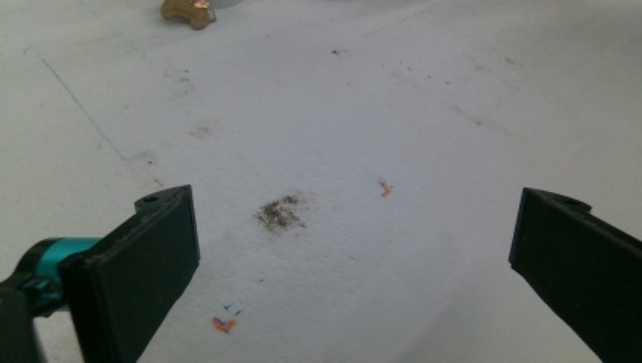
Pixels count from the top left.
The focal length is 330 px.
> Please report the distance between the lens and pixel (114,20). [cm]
approx. 26.9 centimetres
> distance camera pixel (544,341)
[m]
approx. 0.131 metres
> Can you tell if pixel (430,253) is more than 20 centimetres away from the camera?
no
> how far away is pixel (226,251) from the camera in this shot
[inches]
approx. 5.7 inches
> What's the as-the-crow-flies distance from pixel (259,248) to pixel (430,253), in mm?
approx. 78 millimetres
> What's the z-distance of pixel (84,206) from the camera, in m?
approx. 0.154 metres
